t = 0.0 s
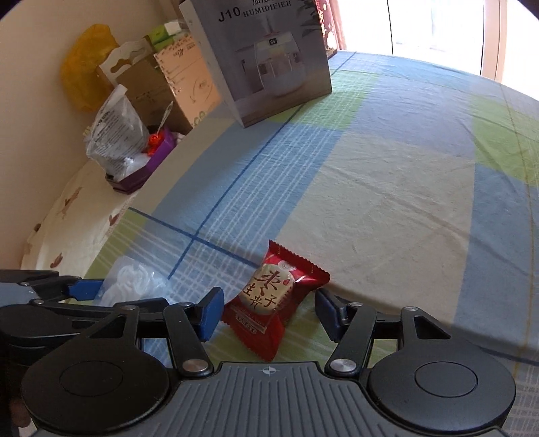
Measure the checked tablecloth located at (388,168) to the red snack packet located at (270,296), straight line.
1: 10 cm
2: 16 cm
2
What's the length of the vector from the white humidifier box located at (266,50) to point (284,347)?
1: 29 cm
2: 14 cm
1
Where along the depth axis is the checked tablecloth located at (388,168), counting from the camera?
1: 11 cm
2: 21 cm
2
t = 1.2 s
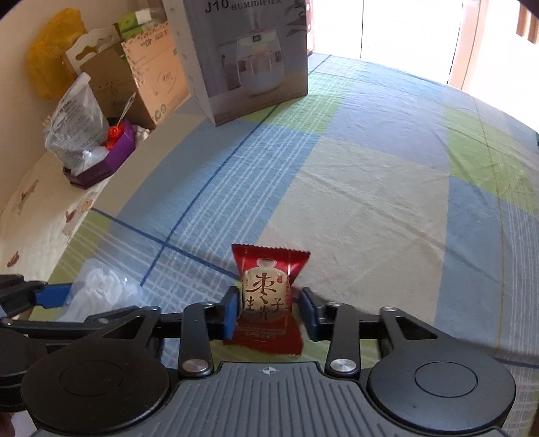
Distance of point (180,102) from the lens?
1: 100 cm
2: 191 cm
1
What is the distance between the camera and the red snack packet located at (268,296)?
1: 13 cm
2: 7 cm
1
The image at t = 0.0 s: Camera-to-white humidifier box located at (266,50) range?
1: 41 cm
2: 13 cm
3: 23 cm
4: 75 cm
3
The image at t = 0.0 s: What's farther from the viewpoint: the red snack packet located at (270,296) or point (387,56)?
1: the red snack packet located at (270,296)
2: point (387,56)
2
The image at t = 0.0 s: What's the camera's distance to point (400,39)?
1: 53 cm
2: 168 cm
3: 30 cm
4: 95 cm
4
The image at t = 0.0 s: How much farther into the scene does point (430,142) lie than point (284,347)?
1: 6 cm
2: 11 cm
1
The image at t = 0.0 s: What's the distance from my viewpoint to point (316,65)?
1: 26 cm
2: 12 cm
1
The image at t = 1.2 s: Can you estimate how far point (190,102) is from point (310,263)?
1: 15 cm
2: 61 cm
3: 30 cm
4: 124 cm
3
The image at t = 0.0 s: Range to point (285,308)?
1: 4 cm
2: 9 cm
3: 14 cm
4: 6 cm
3
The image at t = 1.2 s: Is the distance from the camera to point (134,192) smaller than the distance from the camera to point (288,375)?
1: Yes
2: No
2
